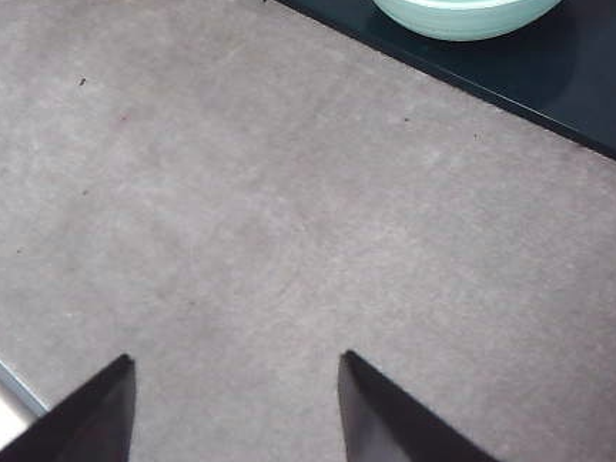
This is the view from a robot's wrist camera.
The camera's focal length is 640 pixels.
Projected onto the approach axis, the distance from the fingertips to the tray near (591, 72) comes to 0.21 meters.
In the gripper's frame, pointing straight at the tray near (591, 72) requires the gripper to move up.
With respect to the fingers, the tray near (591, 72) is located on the right.
